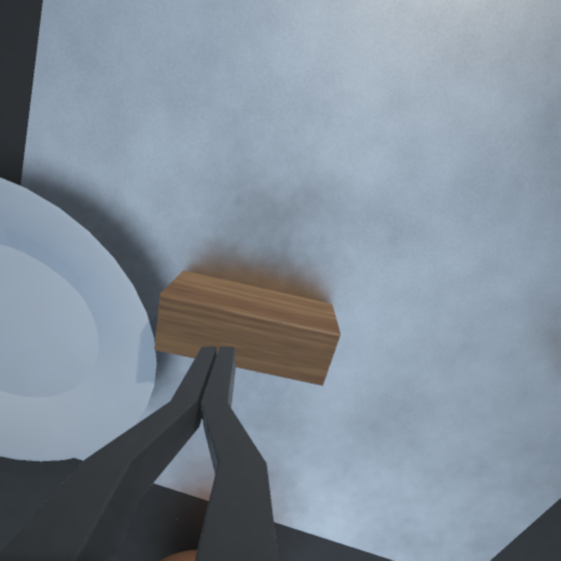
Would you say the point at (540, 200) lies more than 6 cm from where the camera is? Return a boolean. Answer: true
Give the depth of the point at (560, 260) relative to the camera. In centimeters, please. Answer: 14.5 cm
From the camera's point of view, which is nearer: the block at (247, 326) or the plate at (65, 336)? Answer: the block
